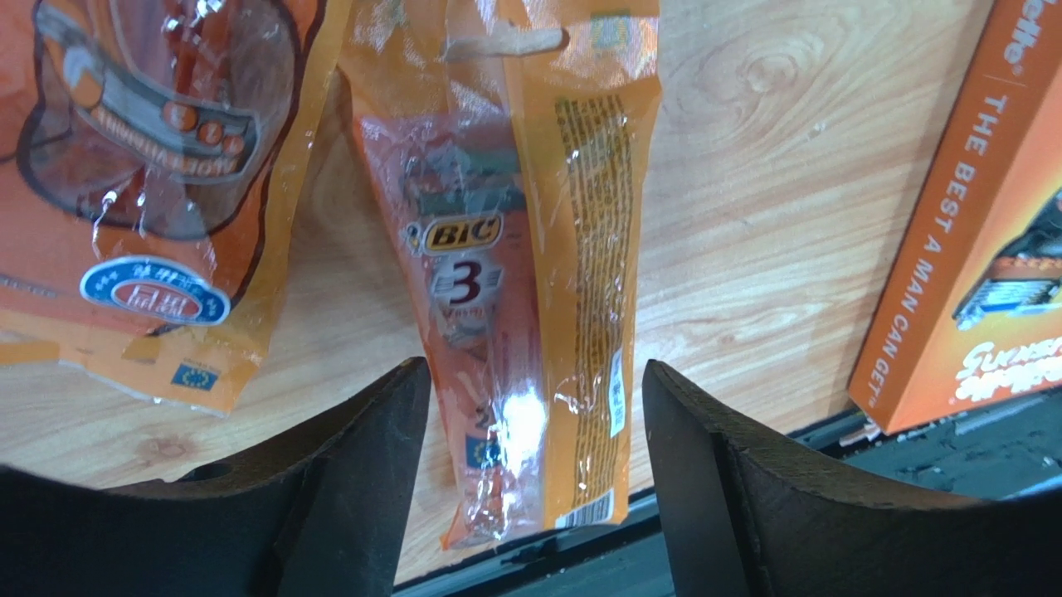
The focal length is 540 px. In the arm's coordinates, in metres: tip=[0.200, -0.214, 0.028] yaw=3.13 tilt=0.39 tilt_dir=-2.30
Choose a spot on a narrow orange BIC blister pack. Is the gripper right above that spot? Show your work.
Narrow orange BIC blister pack: at (503, 121)
Going straight down, the gripper lands at: (536, 372)
Gap right in the picture ≈ -0.005 m
Gap up in the picture ≈ 0.065 m
Picture right, in the arm's axes = (cos(yaw), sin(yaw)) = (cos(3.13), sin(3.13)) = (-1.000, 0.012)
Picture up, in the arm's axes = (-sin(yaw), cos(yaw)) = (-0.012, -1.000)
Move = gap right × picture right + gap up × picture up = -0.005 × (-1.000, 0.012) + 0.065 × (-0.012, -1.000) = (0.004, -0.065) m
Target = tip + move = (0.200, -0.214) + (0.004, -0.065) = (0.204, -0.279) m
Length of the move = √(0.004² + (-0.065)²) = 0.065 m
Lined up (within 0.02 m)? 0.065 ≥ 0.02, so no
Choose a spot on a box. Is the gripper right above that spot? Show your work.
Box: at (960, 353)
Going straight down, the gripper lands at: (536, 372)
Gap right in the picture ≈ 0.167 m
Gap up in the picture ≈ -0.028 m (as if seen from straight overhead; perspective puts the point's pixel above the landing spot)
Picture right, in the arm's axes = (cos(yaw), sin(yaw)) = (cos(3.13), sin(3.13)) = (-1.000, 0.012)
Picture up, in the arm's axes = (-sin(yaw), cos(yaw)) = (-0.012, -1.000)
Move = gap right × picture right + gap up × picture up = 0.167 × (-1.000, 0.012) + (-0.028) × (-0.012, -1.000) = (-0.167, 0.030) m
Target = tip + move = (0.200, -0.214) + (-0.167, 0.030) = (0.033, -0.184) m
Length of the move = √((-0.167)² + 0.030²) = 0.170 m
Lined up (within 0.02 m)? 0.170 ≥ 0.02, so no
